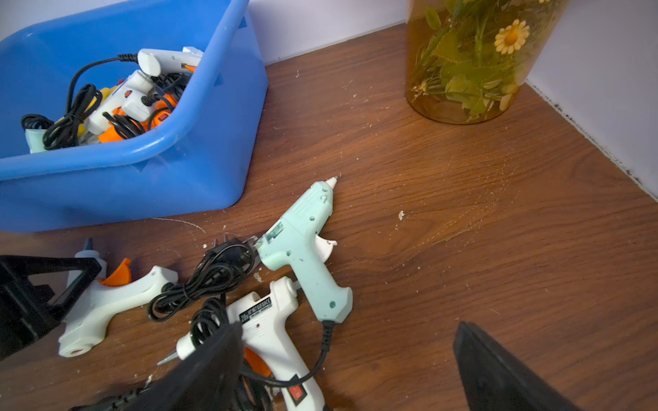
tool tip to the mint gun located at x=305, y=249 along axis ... 11 cm.
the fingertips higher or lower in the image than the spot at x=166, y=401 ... Higher.
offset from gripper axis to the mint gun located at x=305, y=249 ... 4 cm to the left / 4 cm down.
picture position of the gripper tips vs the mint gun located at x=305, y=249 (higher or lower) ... Lower.
